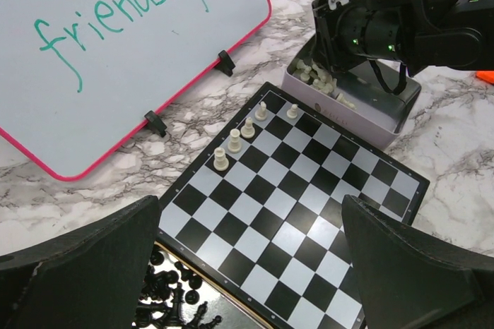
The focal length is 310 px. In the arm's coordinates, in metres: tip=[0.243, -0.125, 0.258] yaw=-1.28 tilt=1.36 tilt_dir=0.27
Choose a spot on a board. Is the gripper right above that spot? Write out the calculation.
Board: pixel (252, 226)
Spot straight below the gripper: (235, 272)
Offset right in the picture: about 0.019 m
Offset up in the picture: about 0.054 m
Picture right, in the arm's axes = (cos(yaw), sin(yaw)) = (cos(-1.28), sin(-1.28)) = (0.287, -0.958)
Picture up, in the arm's axes = (-sin(yaw), cos(yaw)) = (0.958, 0.287)
Move = offset right * picture right + offset up * picture up = 0.019 * (0.287, -0.958) + 0.054 * (0.958, 0.287) = (0.057, -0.003) m
Target = tip + move = (0.243, -0.125) + (0.057, -0.003) = (0.300, -0.128) m
Length of the move = sqrt(0.057^2 + (-0.003)^2) = 0.057 m
Lined up (within 0.02 m)? 0.057 >= 0.02, so no
